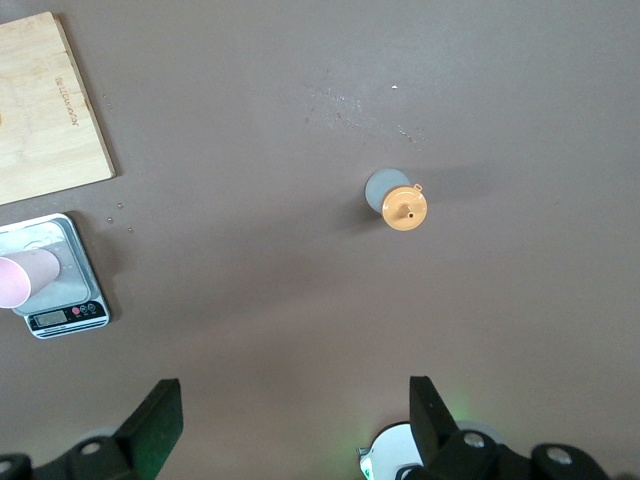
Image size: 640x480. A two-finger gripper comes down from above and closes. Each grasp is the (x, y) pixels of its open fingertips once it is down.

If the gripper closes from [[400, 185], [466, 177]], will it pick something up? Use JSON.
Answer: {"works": false, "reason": "finger_hits_object"}

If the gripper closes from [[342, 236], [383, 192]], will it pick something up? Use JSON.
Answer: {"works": false, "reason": "finger_hits_object"}

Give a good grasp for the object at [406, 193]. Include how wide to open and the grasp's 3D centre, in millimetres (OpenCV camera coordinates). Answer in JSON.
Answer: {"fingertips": [[379, 225], [426, 182]], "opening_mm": 78, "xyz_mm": [99, -46, 479]}

